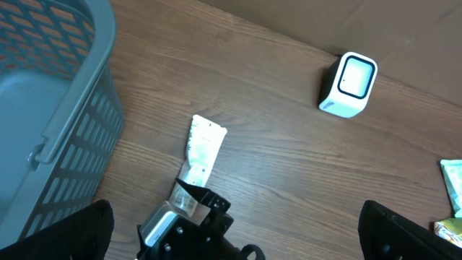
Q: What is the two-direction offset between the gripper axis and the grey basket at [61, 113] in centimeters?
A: left 14.2 cm; up 0.0 cm
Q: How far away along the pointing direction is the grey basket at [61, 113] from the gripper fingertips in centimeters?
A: 11.0 cm
